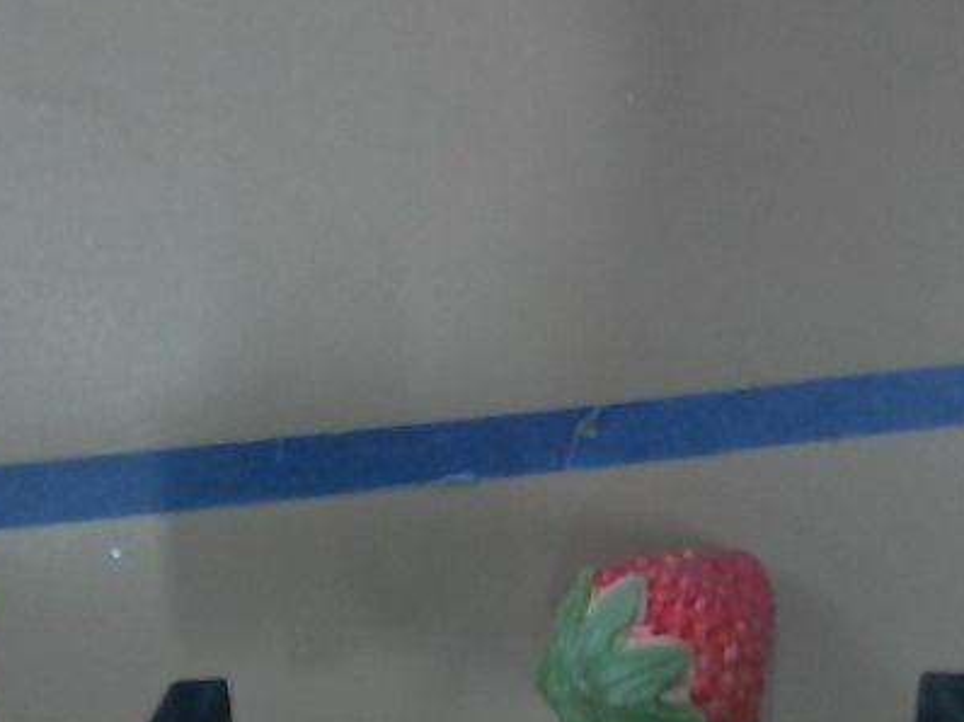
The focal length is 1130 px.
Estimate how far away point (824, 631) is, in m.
0.184
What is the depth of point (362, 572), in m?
0.174
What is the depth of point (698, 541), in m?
0.178
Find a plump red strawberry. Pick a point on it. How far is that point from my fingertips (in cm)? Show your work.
Where the fingertips would meet: at (570, 710), depth ≈ 15.9 cm
Plump red strawberry: at (660, 643), depth ≈ 15.3 cm
Forward = object depth - fingertip depth = 15.3 - 15.9 = -0.6 cm
Right of the fingertips ≈ 1.2 cm
Down from the fingertips ≈ -1.1 cm
Distance = sqrt(forward^2 + right^2 + down^2) = sqrt((-0.6)^2 + 1.2^2 + (-1.1)^2) = 1.7 cm
